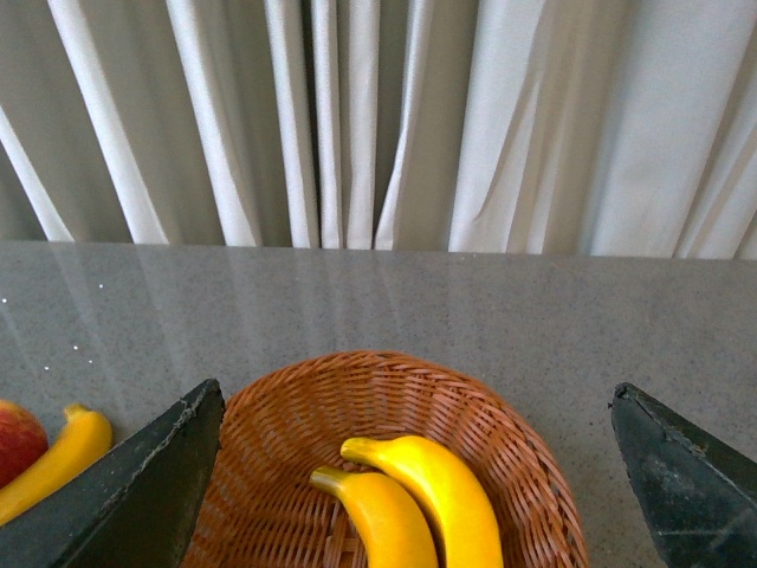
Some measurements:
**Question:** Suppose the image is cut in two down the middle and only the left piece is saved. Is the red apple at pixel [21, 432] in the saved piece?
**Answer:** yes

**Question:** From the camera's view, which side of the red apple at pixel [21, 432], right or left, is farther from the gripper?
**Answer:** left

